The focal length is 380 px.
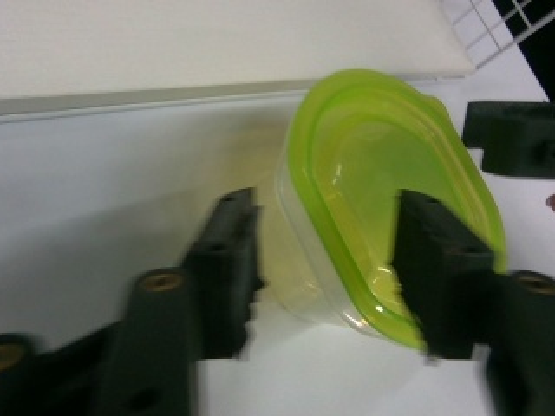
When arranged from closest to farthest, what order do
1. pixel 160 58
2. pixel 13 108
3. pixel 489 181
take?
pixel 13 108 → pixel 160 58 → pixel 489 181

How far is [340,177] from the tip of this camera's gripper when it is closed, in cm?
2.9

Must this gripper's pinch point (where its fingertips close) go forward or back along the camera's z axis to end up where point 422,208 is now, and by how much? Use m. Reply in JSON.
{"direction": "back", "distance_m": 0.022}

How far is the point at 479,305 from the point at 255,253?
0.173 feet

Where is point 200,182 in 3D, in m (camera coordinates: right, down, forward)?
(-0.033, -0.011, 0.162)

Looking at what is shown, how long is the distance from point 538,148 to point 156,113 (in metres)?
0.156

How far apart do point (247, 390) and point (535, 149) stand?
14.5 centimetres

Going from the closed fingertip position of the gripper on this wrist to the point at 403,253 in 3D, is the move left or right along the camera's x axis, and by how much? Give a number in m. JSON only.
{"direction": "right", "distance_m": 0.018}

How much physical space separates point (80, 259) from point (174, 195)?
0.042 metres

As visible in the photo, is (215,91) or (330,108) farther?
(215,91)

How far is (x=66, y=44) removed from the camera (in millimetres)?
137

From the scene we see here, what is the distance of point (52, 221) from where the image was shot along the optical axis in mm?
128

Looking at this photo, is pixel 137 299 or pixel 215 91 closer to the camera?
pixel 137 299

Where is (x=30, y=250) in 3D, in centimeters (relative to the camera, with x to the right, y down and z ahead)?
(-7.9, 1.4, 12.2)

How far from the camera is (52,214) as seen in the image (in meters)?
0.129

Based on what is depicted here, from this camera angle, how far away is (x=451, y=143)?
162 mm

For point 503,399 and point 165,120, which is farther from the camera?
point 165,120

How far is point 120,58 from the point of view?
14.7 cm

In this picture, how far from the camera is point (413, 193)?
100mm

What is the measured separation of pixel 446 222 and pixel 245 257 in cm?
4.7

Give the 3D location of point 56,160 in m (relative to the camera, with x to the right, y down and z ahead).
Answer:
(-0.078, -0.017, 0.135)

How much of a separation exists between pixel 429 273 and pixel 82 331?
106mm

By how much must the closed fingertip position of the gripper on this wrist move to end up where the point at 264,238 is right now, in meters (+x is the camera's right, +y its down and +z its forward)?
(-0.020, 0.006, 0.056)

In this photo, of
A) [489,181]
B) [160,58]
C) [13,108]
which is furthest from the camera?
[489,181]

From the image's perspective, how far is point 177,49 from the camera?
163 mm

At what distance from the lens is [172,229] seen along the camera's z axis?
0.487 feet

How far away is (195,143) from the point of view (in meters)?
0.168
